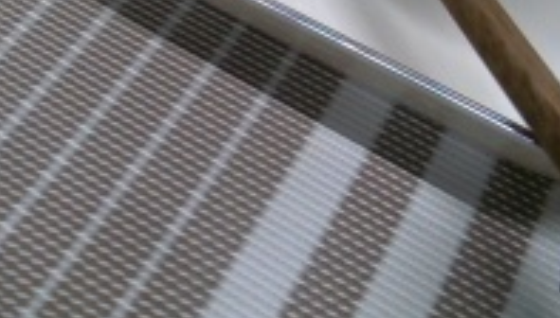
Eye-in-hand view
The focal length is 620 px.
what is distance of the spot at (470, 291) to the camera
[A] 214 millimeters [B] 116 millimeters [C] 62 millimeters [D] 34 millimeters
B
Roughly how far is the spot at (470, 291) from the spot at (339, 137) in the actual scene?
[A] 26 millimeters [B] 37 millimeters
B
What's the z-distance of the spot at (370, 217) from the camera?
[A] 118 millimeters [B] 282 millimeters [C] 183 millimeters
A
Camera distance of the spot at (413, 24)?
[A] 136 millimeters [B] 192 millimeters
A
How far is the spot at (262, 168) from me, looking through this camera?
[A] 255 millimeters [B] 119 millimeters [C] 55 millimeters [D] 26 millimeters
B
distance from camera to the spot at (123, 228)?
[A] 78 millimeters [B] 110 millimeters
B
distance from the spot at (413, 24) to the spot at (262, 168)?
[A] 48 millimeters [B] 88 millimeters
A
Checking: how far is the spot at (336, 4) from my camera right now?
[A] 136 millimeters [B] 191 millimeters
A
